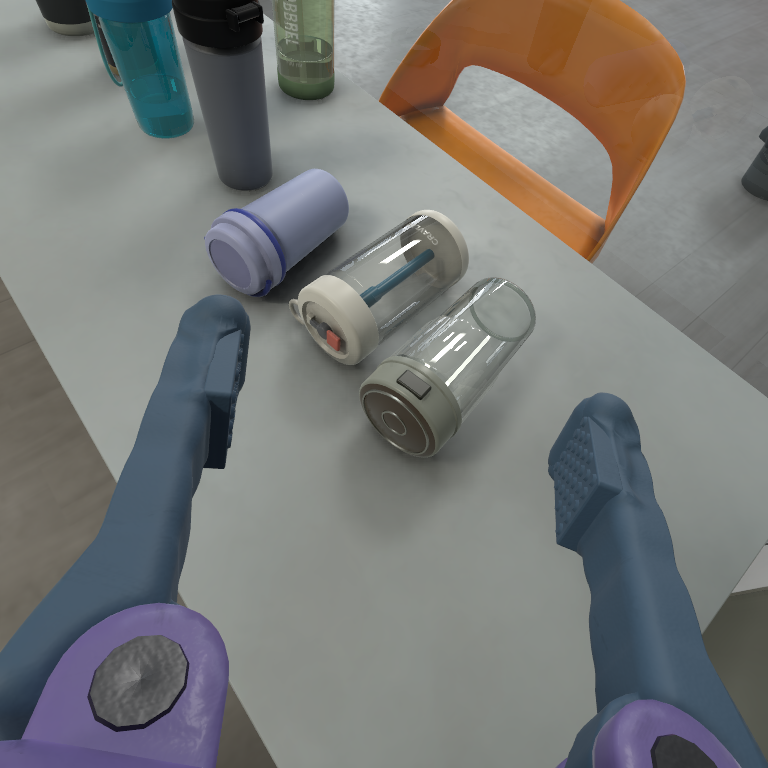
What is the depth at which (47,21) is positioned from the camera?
642 mm

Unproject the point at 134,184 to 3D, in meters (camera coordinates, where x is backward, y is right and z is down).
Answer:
(-0.507, -0.272, -0.217)

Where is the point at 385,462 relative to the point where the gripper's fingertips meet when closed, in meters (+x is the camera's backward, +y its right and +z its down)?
(-0.232, -0.006, 0.061)

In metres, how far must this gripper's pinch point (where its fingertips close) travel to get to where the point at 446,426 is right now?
0.195

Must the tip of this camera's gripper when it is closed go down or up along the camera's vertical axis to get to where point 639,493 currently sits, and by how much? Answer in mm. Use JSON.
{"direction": "down", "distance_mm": 24}

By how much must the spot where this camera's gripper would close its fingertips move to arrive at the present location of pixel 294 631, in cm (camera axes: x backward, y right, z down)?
(-16.5, -6.5, 15.9)

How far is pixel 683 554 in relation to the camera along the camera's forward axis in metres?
0.353

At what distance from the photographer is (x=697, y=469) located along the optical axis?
1.285ft

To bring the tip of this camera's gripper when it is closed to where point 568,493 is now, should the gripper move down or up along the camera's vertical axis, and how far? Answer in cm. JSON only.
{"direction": "down", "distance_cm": 2.7}

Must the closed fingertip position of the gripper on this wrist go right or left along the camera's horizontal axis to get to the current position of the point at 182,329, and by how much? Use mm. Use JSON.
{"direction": "left", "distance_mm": 56}

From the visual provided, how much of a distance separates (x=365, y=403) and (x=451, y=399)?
68mm

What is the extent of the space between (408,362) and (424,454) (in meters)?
0.070

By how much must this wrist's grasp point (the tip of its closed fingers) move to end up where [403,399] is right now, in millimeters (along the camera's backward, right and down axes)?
(-179, 6, 9)

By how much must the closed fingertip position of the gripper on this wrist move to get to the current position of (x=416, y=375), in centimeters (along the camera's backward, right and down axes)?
(-18.7, 1.5, -0.7)

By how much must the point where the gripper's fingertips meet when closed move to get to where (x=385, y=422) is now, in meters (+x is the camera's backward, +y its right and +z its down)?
(-0.215, -0.006, 0.028)

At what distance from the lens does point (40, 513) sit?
1.027 m

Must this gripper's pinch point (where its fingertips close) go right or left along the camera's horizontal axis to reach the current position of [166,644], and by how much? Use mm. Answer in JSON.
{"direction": "left", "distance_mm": 32}

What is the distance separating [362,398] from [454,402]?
70mm

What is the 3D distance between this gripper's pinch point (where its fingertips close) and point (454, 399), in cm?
19.5

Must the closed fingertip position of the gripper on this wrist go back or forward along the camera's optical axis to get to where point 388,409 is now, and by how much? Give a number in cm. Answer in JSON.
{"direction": "forward", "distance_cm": 20.0}
